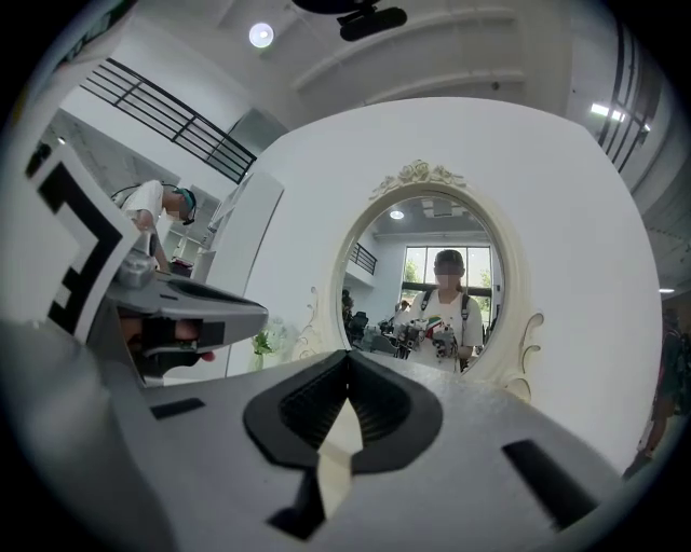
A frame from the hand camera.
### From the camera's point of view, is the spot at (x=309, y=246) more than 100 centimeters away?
nope

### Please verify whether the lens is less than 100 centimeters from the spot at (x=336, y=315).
yep

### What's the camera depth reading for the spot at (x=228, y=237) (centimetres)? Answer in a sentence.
The image puts the spot at (x=228, y=237) at a depth of 83.8 centimeters.

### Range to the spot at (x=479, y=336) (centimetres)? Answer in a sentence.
The z-distance from the camera to the spot at (x=479, y=336) is 28.3 centimeters.

